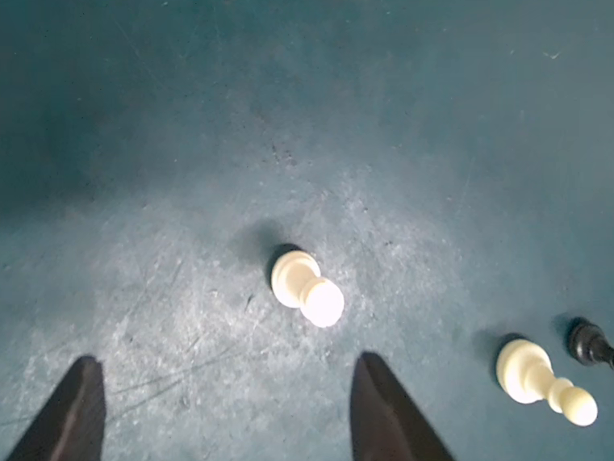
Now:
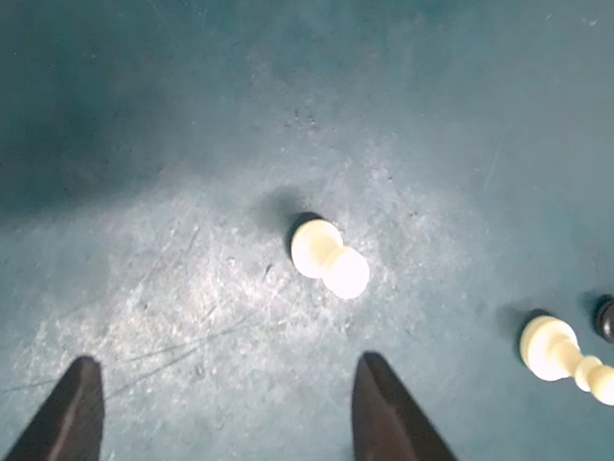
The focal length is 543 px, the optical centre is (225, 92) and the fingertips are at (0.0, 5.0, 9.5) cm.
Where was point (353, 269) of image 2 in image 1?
[326, 301]
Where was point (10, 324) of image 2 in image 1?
out of view
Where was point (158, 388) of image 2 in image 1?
[144, 420]
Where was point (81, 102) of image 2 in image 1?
[68, 141]
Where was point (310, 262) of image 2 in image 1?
[288, 293]
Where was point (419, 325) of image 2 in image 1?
[398, 352]
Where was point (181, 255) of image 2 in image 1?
[165, 288]
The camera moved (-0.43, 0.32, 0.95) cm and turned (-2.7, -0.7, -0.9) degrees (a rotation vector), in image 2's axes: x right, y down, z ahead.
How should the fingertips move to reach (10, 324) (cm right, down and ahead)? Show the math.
Same point in image 1: out of view, so can't triangulate
Depth by eye ≈ 15.7 cm
Right of the camera ≈ -6.2 cm
Down from the camera ≈ 6.3 cm
From the fingertips = (right, down, depth) - fingertips = (-6.2, 6.3, 15.7) - (0.0, 5.0, 9.5) = (-6.2, 1.3, 6.2) cm
Between the fingers? no
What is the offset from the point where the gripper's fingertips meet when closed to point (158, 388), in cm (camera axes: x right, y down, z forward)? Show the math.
Same point in image 1: (144, 420)
Lens distortion: small
With the camera's turn undone = (144, 420) rotated by (2.7, 0.7, 0.9) degrees = (148, 384)
Shift in x = 148 - 158 = -10 px
Pixels from centre = 148 - 225 = -77 px
Depth = (focal length · move right - pixels from centre · move ahead) / shift = (543 · (-0.43) - (-77) · 0.95) / (-10) = (-233.49 - (-73.15)) / (-10) = -160.34 / (-10) = 16.0 cm
Right of the camera ≈ -2.0 cm
Down from the camera ≈ 8.2 cm
From the fingertips = (right, down, depth) - fingertips = (-2.0, 8.2, 16.0) - (0.0, 5.0, 9.5) = (-2.0, 3.2, 6.5) cm
Between the fingers? no
